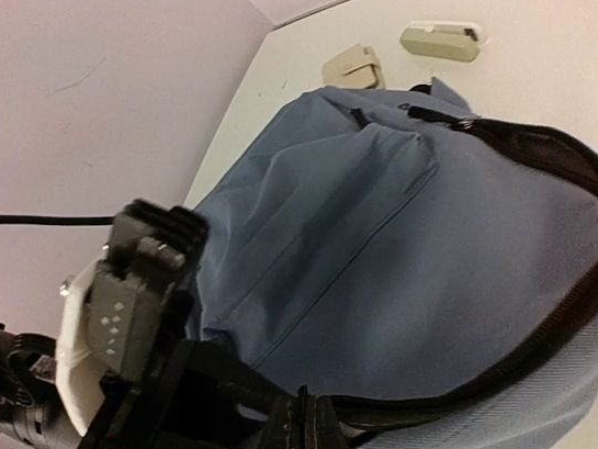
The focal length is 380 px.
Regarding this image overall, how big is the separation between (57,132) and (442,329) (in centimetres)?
59.6

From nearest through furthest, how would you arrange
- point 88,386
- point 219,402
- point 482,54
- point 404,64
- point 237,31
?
point 88,386 → point 219,402 → point 482,54 → point 404,64 → point 237,31

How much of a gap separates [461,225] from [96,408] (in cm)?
21.6

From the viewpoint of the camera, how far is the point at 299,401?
0.280 feet

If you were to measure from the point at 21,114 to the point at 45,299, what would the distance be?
0.962 ft

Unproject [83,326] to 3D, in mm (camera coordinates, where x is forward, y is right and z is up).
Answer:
(97, -64, -30)

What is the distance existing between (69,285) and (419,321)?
0.610 ft

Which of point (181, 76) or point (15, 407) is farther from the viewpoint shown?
point (181, 76)

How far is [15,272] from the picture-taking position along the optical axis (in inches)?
18.70

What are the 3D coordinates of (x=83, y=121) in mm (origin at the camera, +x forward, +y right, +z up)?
(537, -354, 167)

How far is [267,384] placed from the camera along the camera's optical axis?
0.487 feet

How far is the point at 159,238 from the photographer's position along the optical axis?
9.2cm

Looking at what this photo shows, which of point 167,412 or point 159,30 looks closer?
point 167,412

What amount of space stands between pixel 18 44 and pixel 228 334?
559 millimetres

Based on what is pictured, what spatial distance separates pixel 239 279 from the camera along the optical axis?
0.946ft

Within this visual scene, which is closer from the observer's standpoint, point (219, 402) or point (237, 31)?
point (219, 402)

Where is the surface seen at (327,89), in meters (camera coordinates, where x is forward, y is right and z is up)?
(0.356, 0.028, 0.133)

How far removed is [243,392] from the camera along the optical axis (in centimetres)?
14.2

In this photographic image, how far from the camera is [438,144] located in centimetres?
25.1

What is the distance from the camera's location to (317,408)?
82 millimetres

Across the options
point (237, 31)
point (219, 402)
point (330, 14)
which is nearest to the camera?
point (219, 402)

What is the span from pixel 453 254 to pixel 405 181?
0.063m

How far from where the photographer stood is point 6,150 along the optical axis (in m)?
0.452
